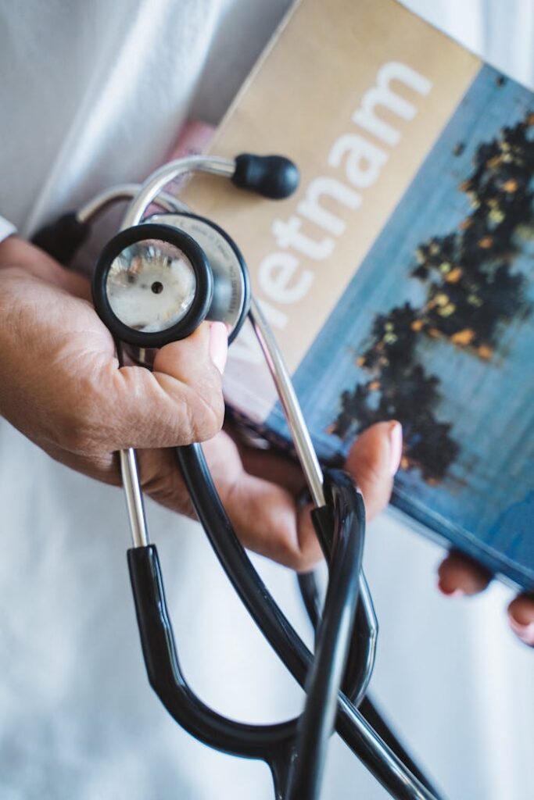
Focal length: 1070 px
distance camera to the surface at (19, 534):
17.7 in
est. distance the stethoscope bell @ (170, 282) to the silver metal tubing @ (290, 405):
2.3 in
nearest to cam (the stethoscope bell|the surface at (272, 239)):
The stethoscope bell
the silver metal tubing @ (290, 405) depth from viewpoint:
14.3 in
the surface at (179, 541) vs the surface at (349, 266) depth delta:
2.5 in
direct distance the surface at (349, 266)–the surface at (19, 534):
7.1 in
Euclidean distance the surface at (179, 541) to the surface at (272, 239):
5.6 in
